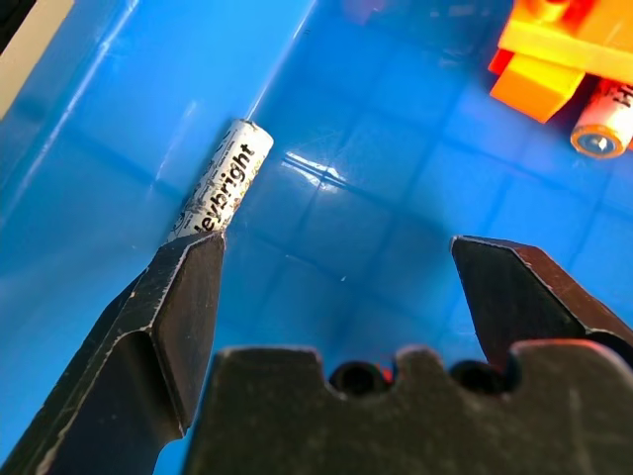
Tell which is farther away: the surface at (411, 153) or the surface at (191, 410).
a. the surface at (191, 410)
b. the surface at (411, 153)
b. the surface at (411, 153)

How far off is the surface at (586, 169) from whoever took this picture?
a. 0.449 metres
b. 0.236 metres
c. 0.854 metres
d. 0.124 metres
d. 0.124 metres

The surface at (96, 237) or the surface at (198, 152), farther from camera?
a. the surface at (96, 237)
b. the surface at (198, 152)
b. the surface at (198, 152)

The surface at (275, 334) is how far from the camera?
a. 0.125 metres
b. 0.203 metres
a. 0.125 metres

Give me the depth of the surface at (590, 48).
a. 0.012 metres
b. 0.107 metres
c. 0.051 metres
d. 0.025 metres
b. 0.107 metres

